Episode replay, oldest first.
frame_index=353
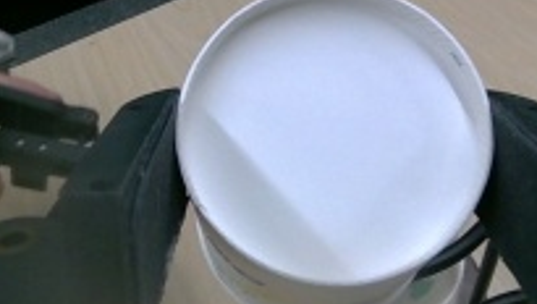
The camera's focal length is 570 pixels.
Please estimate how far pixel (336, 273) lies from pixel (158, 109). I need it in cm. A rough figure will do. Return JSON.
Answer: {"result_cm": 4}
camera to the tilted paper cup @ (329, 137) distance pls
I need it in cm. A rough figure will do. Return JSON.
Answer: {"result_cm": 9}
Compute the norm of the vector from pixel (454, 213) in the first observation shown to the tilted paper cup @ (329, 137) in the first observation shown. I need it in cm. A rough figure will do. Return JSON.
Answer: {"result_cm": 2}
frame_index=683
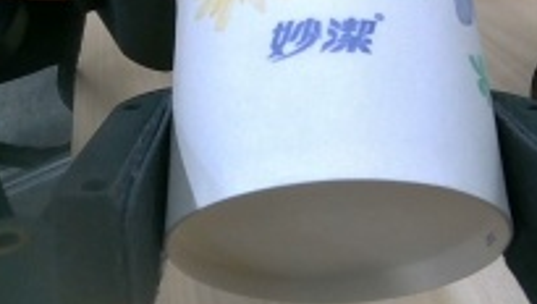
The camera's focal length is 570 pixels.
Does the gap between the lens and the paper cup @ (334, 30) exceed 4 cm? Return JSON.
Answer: {"result": true}
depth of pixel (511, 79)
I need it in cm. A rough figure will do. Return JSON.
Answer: {"result_cm": 25}
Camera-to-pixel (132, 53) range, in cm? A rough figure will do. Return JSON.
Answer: {"result_cm": 12}
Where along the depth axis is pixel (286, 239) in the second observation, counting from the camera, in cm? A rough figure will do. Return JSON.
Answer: {"result_cm": 8}
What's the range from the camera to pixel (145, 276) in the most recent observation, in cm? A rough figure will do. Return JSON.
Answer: {"result_cm": 7}
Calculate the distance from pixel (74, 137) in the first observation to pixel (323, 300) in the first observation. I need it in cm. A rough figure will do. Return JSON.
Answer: {"result_cm": 21}
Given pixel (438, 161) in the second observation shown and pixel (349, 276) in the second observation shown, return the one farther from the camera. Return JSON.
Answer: {"result": "pixel (349, 276) in the second observation shown"}
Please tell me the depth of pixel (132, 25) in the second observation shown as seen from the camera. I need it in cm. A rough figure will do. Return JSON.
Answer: {"result_cm": 11}
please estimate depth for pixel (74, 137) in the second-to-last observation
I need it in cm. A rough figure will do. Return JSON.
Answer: {"result_cm": 27}
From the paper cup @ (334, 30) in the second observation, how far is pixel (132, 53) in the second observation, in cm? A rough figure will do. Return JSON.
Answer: {"result_cm": 6}
